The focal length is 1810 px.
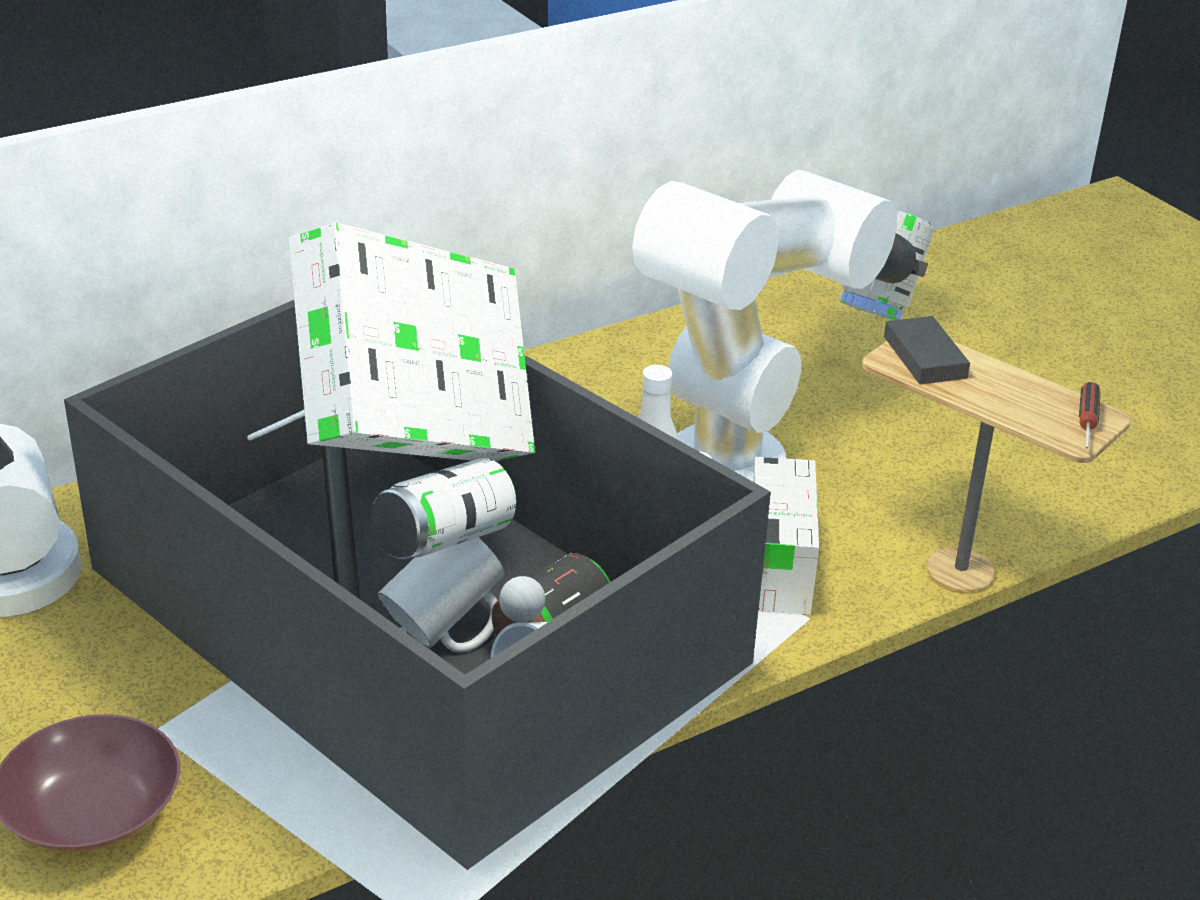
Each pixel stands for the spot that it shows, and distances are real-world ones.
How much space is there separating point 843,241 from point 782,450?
27.4 cm

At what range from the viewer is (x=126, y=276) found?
81.29 inches

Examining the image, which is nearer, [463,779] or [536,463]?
[463,779]

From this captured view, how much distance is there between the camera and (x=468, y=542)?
183.7 centimetres

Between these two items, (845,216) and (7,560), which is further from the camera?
(845,216)

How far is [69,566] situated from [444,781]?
0.562m

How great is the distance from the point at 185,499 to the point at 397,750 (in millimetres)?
325

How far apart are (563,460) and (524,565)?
5.18 inches

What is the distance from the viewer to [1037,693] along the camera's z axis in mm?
2958

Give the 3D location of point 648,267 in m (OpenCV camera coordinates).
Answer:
(0.051, -0.191, 1.895)

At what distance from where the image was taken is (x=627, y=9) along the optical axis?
11.624 ft

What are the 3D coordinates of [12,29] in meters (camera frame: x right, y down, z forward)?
(-1.652, -1.183, 5.092)

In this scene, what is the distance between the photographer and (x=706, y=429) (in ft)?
6.803

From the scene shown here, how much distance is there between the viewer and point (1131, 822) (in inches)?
107.42

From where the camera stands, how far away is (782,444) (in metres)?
2.199

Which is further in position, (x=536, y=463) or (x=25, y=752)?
(x=536, y=463)

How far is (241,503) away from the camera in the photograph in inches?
81.20

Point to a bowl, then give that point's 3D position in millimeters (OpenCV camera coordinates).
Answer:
[87, 782], at (-481, 312, 1699)
